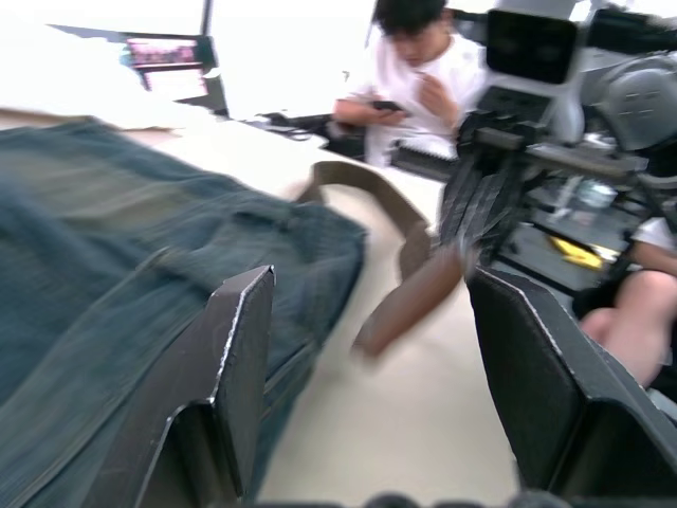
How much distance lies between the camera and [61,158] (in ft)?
1.24

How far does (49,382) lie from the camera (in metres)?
0.17

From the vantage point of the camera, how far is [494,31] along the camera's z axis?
199mm

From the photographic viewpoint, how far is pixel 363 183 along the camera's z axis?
52.4 centimetres

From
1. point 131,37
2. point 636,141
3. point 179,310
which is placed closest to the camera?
point 179,310

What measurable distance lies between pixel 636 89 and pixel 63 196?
0.40 meters

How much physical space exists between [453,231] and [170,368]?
0.15 m

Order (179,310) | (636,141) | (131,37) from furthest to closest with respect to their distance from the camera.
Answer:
(131,37) → (636,141) → (179,310)

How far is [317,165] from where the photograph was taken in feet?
1.64

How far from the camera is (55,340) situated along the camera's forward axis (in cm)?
19.4

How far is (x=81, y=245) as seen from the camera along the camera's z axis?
0.861ft

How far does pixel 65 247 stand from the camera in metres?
0.25

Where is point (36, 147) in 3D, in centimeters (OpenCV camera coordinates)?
(-27.5, -9.4, 37.7)

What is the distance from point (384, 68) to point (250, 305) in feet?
4.84

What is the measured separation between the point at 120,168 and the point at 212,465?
1.310ft

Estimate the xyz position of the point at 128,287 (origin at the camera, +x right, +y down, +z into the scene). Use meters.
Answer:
(-0.105, 0.018, 0.207)

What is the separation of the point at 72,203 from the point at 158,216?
0.199 feet

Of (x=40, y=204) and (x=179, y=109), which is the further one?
(x=179, y=109)

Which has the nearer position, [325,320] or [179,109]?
[325,320]

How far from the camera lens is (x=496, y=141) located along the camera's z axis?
0.670 ft

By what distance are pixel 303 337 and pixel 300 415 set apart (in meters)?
0.04

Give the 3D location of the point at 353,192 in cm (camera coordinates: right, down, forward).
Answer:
(1.9, -7.2, 51.3)

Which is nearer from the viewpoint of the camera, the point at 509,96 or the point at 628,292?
the point at 509,96
